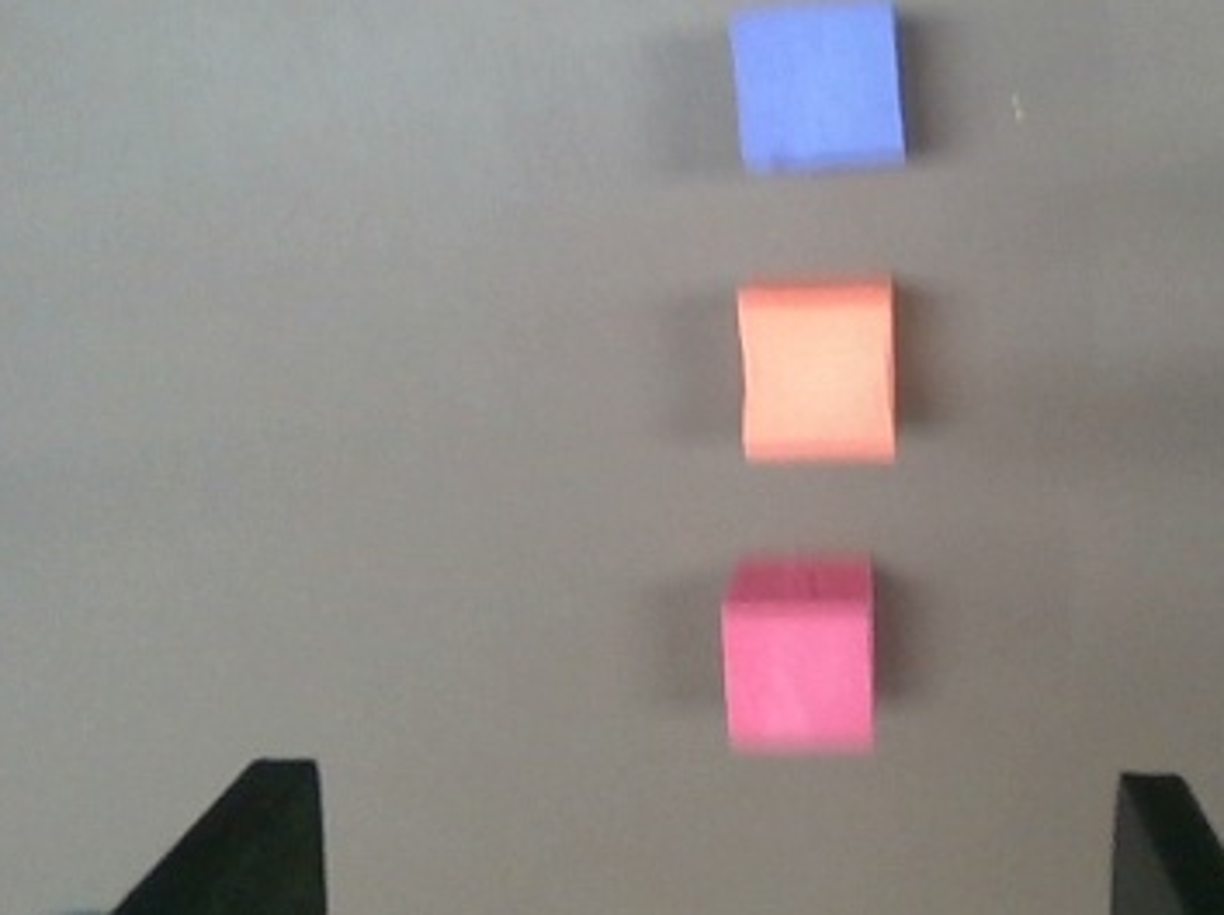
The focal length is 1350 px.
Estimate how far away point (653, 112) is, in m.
0.567
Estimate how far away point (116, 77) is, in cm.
57.7
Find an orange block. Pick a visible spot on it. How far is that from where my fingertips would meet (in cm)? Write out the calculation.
Where the fingertips would meet: pixel (720, 848), depth ≈ 16.4 cm
Orange block: pixel (813, 341), depth ≈ 52.0 cm
Ahead = object depth - fingertip depth = 52.0 - 16.4 = 35.6 cm
Right of the fingertips ≈ 1.3 cm
Down from the fingertips ≈ -6.2 cm
Distance = √(ahead² + right² + down²) = √(35.6² + 1.3² + (-6.2)²) = 36.2 cm
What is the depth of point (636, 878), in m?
0.630
